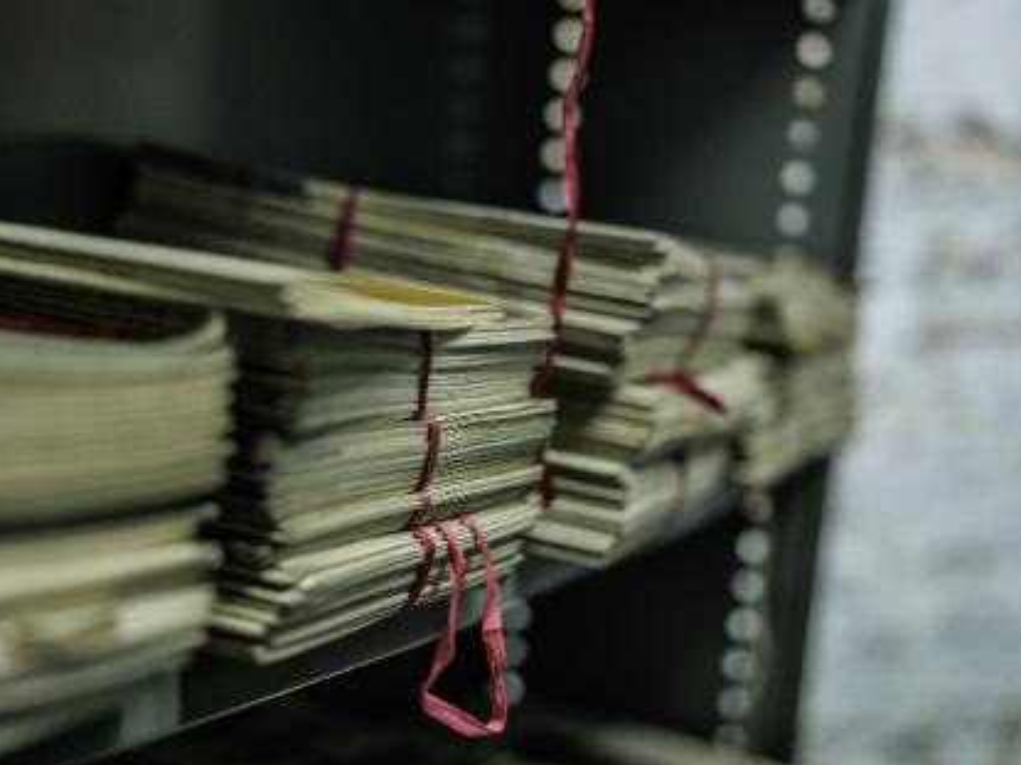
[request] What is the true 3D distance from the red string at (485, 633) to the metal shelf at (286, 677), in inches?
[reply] 6 inches
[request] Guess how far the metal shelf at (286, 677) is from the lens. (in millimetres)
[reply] 990 millimetres
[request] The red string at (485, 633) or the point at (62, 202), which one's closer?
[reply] The red string at (485, 633)
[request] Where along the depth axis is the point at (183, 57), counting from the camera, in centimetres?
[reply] 140 centimetres
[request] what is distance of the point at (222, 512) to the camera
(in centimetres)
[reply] 96 centimetres
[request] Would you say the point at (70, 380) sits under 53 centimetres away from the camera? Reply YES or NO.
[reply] NO
